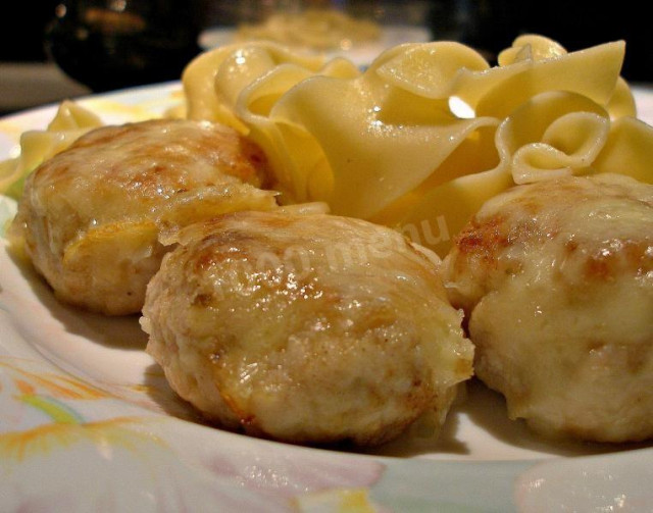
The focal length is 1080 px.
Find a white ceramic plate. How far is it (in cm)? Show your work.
Position in the image: (352, 53)
Endpoints: (199, 39), (428, 39)
Apparent size = 428 − 199 = 229 px
True size ≈ 21.0 cm
Distance = focal length × true size ÷ apparent size = 1080 × 21.0 ÷ 229 = 99.0 cm
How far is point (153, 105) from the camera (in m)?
0.573
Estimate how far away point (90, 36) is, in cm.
75.4
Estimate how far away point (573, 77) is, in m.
0.429
